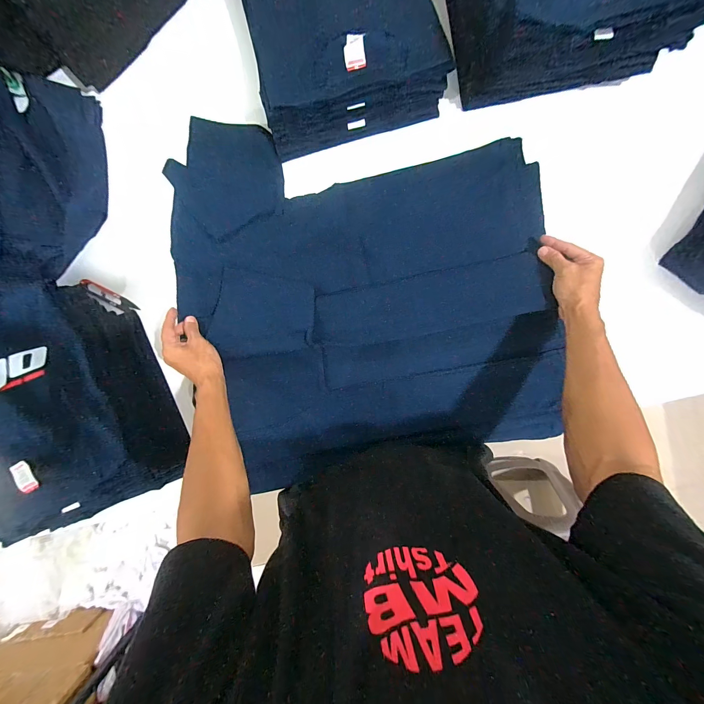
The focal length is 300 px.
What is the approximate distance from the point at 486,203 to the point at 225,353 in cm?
56.6

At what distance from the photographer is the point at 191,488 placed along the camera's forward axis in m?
0.375

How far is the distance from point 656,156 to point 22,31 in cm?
117.0

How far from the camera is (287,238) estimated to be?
563 mm

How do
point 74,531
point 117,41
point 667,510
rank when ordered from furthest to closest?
point 74,531
point 117,41
point 667,510

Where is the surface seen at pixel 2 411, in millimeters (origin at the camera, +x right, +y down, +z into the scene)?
(-538, 92, 460)

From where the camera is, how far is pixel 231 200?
0.549 metres

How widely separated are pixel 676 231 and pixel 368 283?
56.1 centimetres

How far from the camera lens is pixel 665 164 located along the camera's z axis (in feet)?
1.867

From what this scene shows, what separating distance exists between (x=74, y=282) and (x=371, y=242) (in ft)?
1.888

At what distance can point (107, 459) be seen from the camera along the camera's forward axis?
51.9cm

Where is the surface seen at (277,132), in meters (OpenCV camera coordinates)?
(-0.128, -0.376, 0.511)

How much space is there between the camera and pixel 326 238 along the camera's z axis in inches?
22.23

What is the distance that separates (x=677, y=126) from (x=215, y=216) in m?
0.887

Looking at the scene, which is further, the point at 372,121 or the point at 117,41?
the point at 117,41

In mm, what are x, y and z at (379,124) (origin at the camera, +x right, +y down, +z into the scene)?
(49, -401, 526)

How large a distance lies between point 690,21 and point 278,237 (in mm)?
686

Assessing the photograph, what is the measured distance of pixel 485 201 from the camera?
0.554 metres

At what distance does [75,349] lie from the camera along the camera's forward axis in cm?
48.5

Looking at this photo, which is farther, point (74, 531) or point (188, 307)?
point (74, 531)

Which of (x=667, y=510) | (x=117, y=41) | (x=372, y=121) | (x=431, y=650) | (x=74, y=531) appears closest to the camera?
(x=431, y=650)

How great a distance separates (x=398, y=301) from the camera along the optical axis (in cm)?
60.4

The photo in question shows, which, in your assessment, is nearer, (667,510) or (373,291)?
(667,510)
